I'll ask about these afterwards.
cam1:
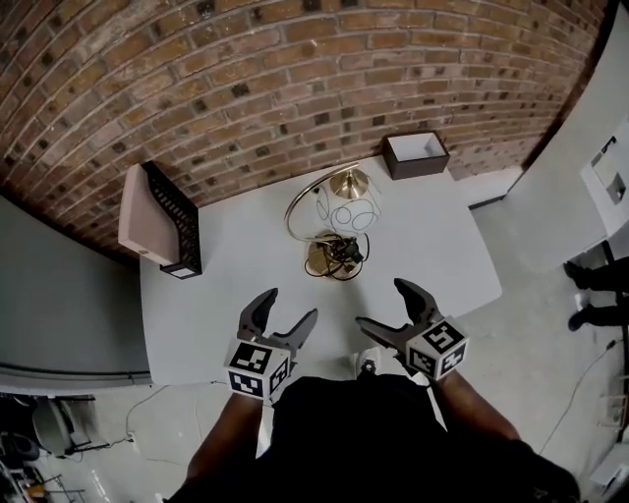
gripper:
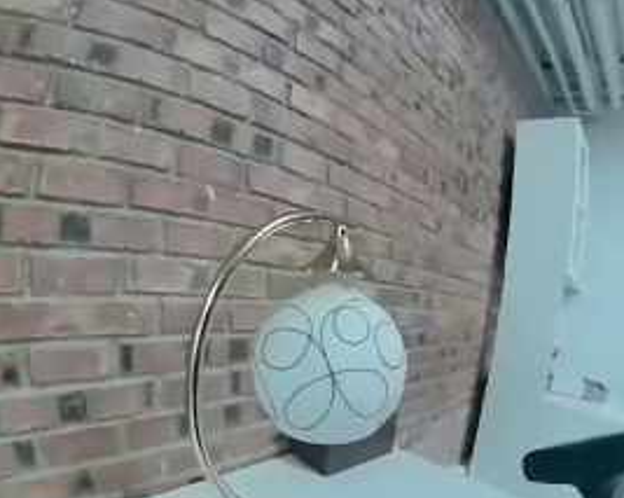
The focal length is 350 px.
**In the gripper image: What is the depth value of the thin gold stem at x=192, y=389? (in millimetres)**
192

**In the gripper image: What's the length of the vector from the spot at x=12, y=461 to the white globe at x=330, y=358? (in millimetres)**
454

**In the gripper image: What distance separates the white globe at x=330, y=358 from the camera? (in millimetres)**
234

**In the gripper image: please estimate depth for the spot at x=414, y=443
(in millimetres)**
1016

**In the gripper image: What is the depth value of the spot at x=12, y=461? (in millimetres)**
325

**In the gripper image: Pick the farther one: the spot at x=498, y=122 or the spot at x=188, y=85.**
spot at x=498, y=122

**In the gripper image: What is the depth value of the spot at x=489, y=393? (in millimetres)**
1276

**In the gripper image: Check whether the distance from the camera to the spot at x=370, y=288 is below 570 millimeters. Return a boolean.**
false

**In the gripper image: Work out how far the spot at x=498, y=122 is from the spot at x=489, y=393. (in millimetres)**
1152

